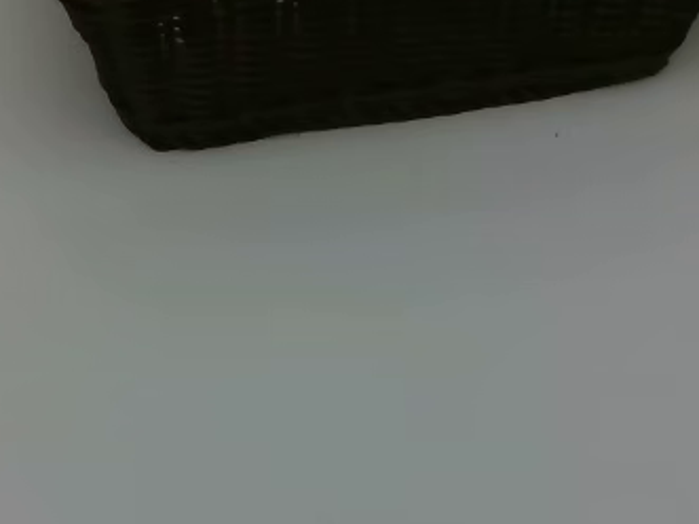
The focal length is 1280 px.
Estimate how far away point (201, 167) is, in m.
0.565
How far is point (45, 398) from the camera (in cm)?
48.3
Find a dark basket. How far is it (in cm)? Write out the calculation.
Location: (398, 26)
Opposite edges: (74, 26), (691, 26)
Size in pixels = 691 - 74 = 617 px
True size ≈ 25.9 cm
Depth = focal length × true size / size in pixels = 1280 × 25.9 / 617 = 53.7 cm
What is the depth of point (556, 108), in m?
0.589
